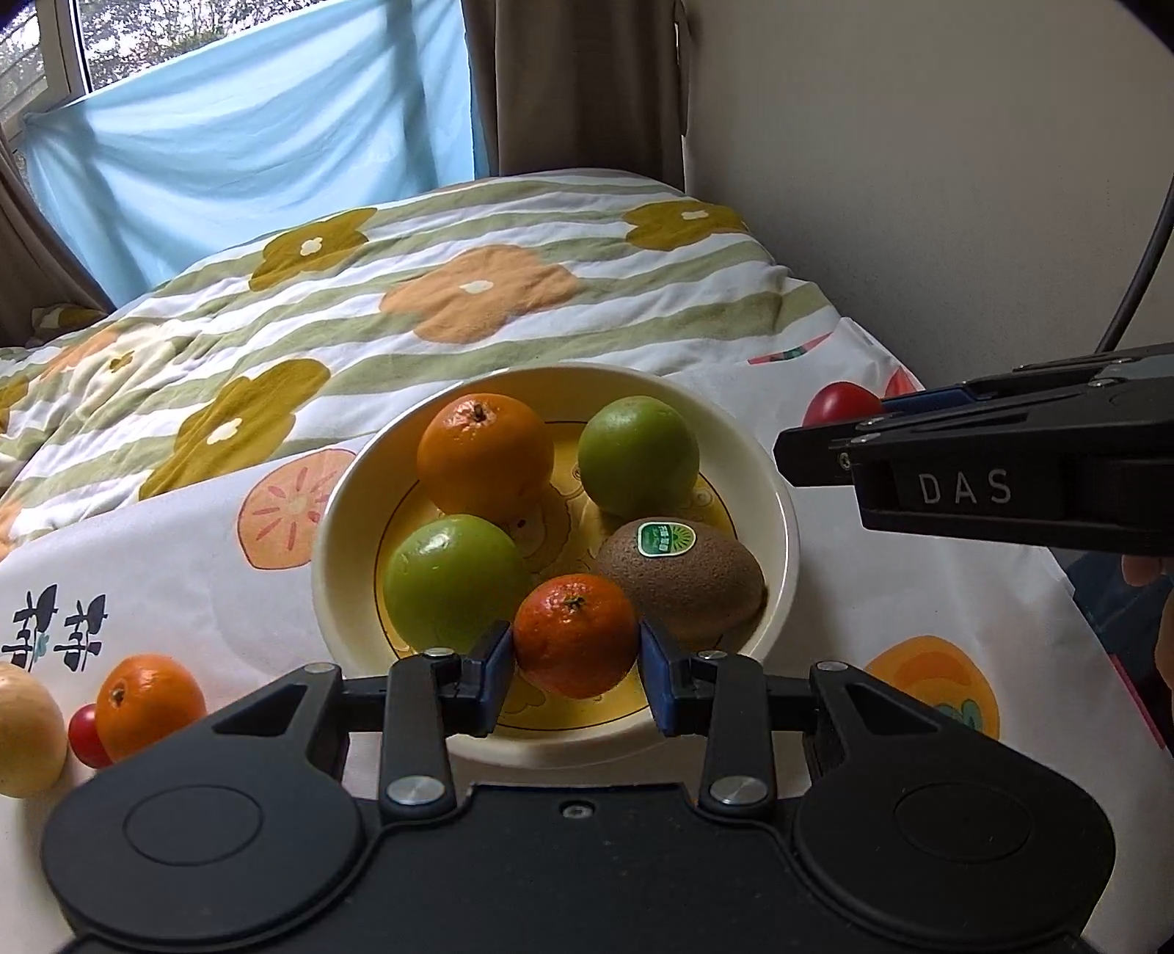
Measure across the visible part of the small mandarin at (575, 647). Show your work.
Actual size ≈ 3.5 cm
Edges: (575, 573), (575, 700)
Size in the image = 700 − 573 = 127 px
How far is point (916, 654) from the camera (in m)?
0.202
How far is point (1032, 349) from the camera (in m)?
0.511
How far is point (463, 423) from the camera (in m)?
0.223
